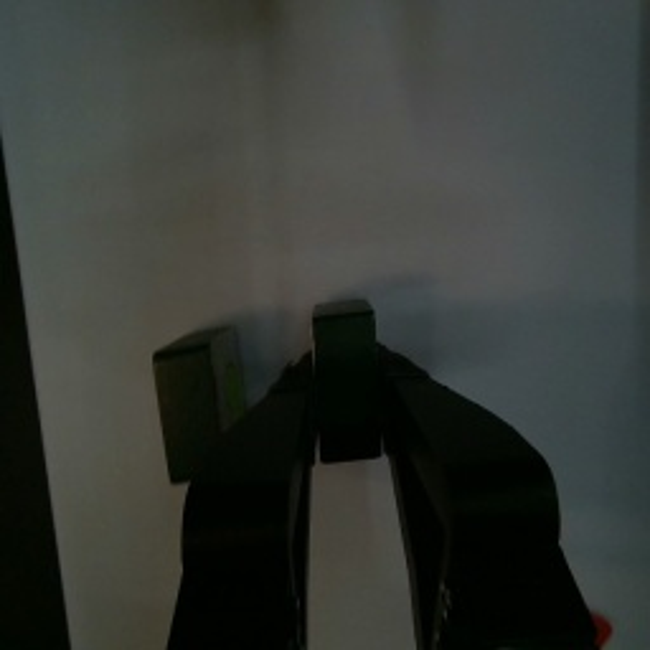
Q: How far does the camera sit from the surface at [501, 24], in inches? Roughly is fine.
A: Somewhere near 6 inches.
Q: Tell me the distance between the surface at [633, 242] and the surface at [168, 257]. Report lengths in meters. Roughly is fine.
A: I'd say 0.19 meters.
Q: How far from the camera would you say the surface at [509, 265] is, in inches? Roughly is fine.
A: Its depth is about 6 inches.
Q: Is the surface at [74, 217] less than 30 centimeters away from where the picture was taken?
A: Yes
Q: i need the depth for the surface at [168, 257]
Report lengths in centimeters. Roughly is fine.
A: It's 17 centimeters away.
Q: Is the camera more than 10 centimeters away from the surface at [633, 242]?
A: Yes
